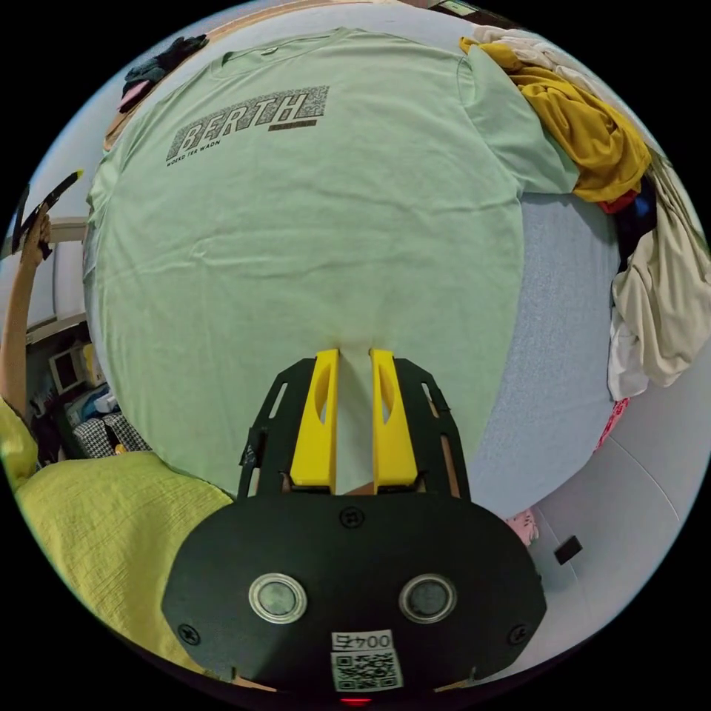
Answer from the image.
depth at pixel 330,306 - 21.3 cm
excess range of pixel 520,424 relative to pixel 204,330 - 3.9 cm
front-most of pixel 176,366, pixel 289,264 - pixel 289,264
